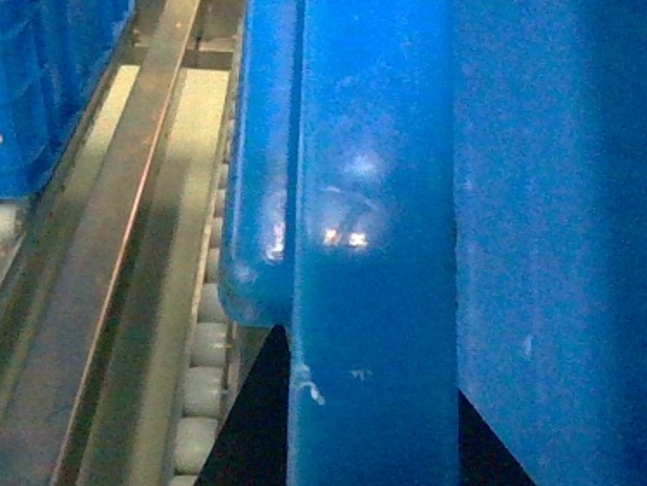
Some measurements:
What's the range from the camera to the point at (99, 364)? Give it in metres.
Roughly 0.413 m.

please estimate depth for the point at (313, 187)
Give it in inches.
I'd say 2.7 in.

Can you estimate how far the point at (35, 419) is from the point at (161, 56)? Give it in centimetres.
About 43.5 cm.

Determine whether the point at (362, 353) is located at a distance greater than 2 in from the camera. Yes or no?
yes

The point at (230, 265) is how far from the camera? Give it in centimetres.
About 8.6 cm from the camera.

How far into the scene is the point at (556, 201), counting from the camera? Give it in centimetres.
24.2 cm or so.

